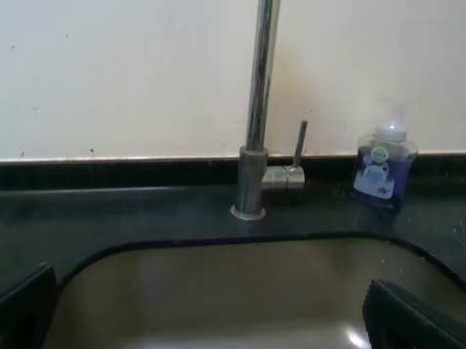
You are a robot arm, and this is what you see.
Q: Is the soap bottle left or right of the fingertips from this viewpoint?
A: Right.
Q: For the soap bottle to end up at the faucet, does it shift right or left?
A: Left.
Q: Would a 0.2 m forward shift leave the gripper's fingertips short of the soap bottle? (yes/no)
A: Yes.
